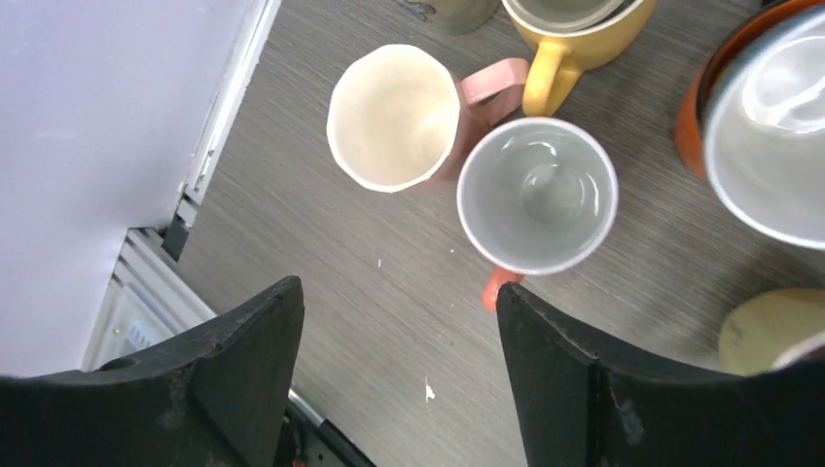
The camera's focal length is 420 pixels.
how wide the cup at (537, 197) is, in cm? Answer: 7.9 centimeters
Depth estimate for the pink mug, please. In cm, please. Answer: 31.4 centimeters
